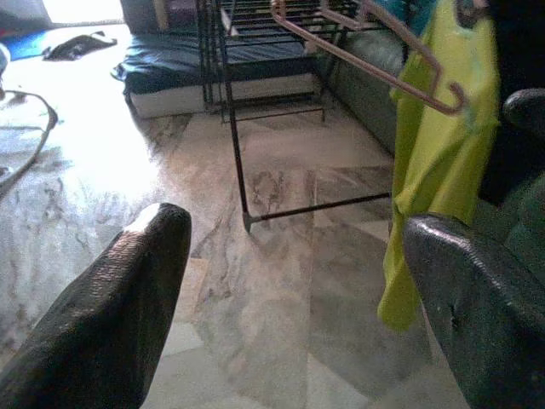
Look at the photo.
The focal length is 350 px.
1. Looking at this photo, what's the depth of the spot at (x=454, y=238)? Reply in plain English.
The spot at (x=454, y=238) is at a depth of 0.078 meters.
2. In terms of distance to the camera, which is greater: the spot at (x=393, y=344) or the spot at (x=247, y=198)? Reply in plain English.
Between the spot at (x=393, y=344) and the spot at (x=247, y=198), the more distant from the lens is the spot at (x=247, y=198).
3. The spot at (x=195, y=255) — depth? Reply in plain English.
From the look of it, the spot at (x=195, y=255) is 1.023 meters from the camera.
4. depth of the spot at (x=434, y=260)
Reply in plain English.
The range from the camera to the spot at (x=434, y=260) is 0.083 meters.
5. Which is further off, the spot at (x=289, y=361) or the spot at (x=259, y=239)? Reply in plain English.
When the spot at (x=289, y=361) and the spot at (x=259, y=239) are compared by camera distance, the farther is the spot at (x=259, y=239).
6. Next, the distance between the spot at (x=434, y=260) and the spot at (x=247, y=198). Reply in plain English.
Measured in 3D, the distance from the spot at (x=434, y=260) to the spot at (x=247, y=198) is 1.135 meters.
